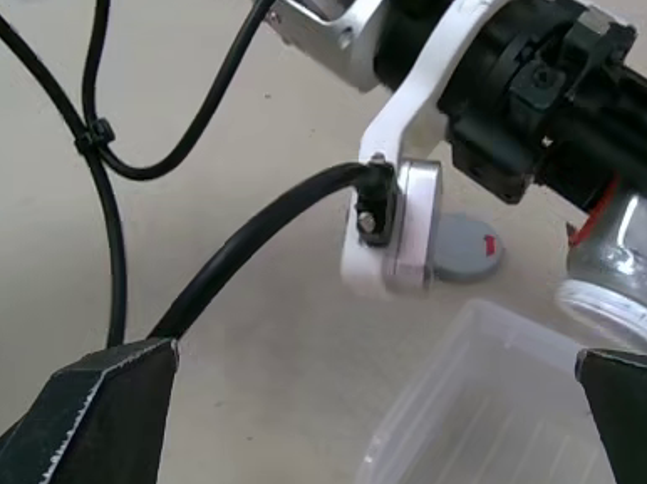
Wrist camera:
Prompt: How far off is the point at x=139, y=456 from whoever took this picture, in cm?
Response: I'd estimate 8.4 centimeters.

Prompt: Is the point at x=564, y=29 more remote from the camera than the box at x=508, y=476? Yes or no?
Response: no

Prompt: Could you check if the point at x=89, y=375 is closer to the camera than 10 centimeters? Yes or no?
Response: yes

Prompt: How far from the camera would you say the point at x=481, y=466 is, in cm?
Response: Depth: 28.1 centimeters.

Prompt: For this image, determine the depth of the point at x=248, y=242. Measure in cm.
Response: Roughly 17.3 centimeters from the viewpoint.

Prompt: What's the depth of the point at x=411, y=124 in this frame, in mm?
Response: Approximately 202 millimeters.

